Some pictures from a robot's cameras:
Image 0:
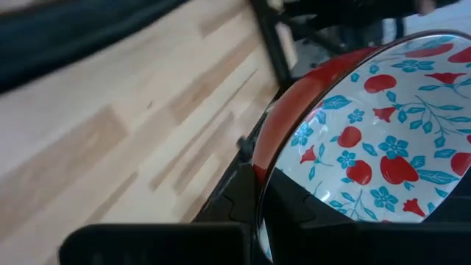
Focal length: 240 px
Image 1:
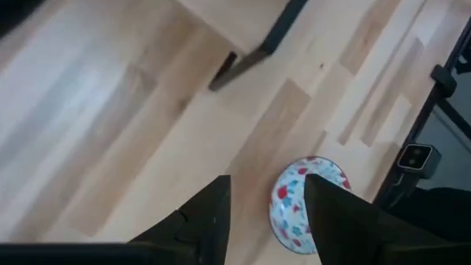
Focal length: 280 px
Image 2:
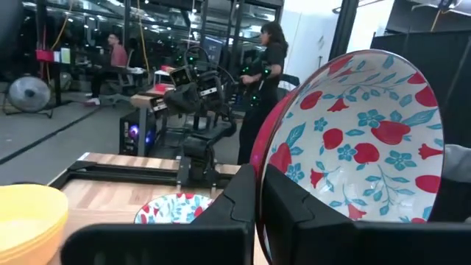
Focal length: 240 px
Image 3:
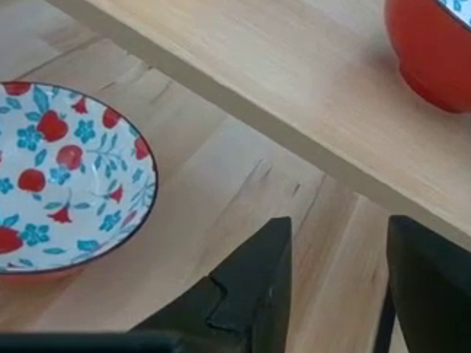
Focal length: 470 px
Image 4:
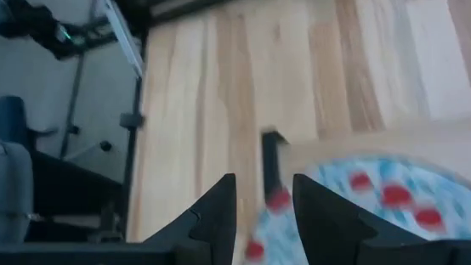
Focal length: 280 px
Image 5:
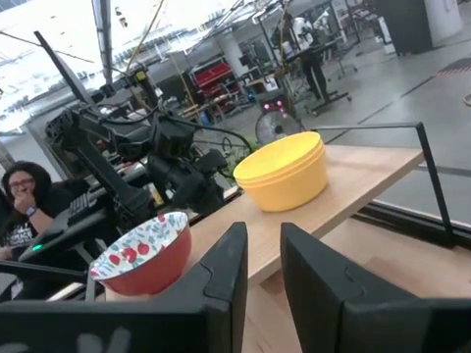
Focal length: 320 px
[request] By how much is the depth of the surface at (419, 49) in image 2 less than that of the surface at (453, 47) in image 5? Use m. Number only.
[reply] 2.761
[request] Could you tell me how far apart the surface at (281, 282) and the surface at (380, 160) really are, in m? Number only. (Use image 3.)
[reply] 0.125
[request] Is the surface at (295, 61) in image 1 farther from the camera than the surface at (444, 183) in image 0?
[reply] Yes
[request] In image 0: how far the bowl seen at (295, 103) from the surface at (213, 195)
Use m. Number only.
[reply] 0.379
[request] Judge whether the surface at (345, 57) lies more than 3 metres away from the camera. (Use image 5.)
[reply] Yes
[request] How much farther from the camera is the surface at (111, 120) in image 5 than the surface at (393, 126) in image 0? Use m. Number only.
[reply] 0.518
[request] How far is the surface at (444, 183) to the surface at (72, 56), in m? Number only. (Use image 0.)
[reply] 0.352
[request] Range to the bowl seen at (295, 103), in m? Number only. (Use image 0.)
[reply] 0.094
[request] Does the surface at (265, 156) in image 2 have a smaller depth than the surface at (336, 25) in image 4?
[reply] Yes
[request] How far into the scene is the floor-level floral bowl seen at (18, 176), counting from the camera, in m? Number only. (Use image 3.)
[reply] 0.293
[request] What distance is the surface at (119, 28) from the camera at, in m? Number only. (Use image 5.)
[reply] 3.923
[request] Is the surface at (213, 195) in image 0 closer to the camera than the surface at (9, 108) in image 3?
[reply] No
